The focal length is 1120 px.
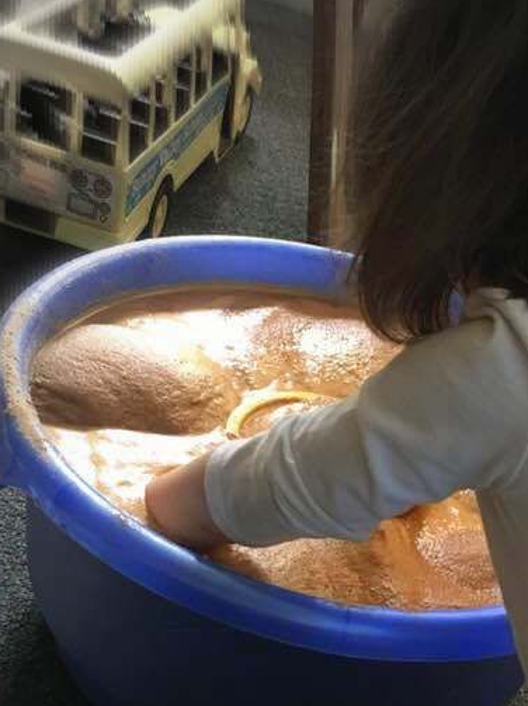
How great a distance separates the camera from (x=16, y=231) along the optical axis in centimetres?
109

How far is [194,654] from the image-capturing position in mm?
642

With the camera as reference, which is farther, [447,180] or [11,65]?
[11,65]

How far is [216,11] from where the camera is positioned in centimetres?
112

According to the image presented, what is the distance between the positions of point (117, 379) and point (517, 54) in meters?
0.44

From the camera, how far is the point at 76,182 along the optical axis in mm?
1113

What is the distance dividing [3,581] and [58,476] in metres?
0.26

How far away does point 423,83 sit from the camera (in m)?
0.48

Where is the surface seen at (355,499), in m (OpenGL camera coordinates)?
(0.04, -0.07, -0.51)

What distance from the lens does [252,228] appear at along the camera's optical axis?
1.30 metres

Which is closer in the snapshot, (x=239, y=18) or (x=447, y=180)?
(x=447, y=180)

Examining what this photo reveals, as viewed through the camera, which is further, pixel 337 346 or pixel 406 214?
pixel 337 346

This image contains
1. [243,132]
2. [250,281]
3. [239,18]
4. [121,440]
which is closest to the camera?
[121,440]

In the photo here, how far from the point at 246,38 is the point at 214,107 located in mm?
86

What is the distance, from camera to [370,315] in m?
0.55

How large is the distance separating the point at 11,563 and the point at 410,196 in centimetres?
51

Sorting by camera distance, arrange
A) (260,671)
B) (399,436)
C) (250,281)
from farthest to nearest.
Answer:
(250,281), (260,671), (399,436)

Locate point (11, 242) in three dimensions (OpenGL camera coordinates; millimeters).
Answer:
(-232, 100, -1072)

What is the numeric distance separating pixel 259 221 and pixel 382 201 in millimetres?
803

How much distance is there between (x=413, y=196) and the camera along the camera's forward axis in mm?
493

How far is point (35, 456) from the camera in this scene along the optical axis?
637mm

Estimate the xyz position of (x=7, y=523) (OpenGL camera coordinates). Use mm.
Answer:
(-201, -135, -891)

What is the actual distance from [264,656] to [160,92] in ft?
2.36
